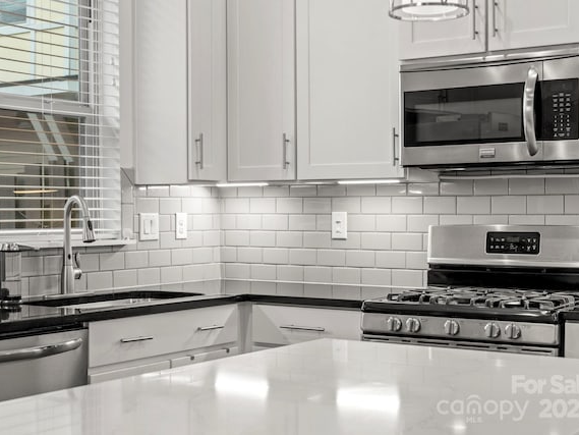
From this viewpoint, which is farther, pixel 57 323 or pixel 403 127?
pixel 403 127

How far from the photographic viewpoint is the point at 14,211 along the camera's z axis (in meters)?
3.63

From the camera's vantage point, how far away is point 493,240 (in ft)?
12.4

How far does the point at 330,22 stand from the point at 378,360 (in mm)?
2181

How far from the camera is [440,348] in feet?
7.33

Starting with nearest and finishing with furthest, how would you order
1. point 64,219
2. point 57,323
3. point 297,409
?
point 297,409 < point 57,323 < point 64,219

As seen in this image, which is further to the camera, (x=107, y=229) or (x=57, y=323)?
(x=107, y=229)

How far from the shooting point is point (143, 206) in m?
4.17

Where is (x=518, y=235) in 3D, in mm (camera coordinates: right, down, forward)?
(971, 78, 3731)

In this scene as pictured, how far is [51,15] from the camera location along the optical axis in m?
3.85

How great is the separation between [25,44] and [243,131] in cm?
104

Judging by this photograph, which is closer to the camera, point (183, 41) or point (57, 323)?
point (57, 323)

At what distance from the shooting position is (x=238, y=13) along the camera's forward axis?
4.14 m

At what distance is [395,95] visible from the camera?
3736mm

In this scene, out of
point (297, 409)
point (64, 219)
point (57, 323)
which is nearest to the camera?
point (297, 409)

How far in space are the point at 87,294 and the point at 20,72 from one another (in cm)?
97

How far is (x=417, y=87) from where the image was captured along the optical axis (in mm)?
3655

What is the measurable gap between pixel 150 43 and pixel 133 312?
138cm

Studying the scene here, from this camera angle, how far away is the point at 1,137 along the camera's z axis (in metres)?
3.63

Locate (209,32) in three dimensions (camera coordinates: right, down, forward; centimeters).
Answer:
(-37, -85, 405)

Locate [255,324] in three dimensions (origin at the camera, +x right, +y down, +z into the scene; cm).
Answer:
(-14, 46, 377)

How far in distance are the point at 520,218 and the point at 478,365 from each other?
6.37 feet

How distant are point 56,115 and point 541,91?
6.73 ft
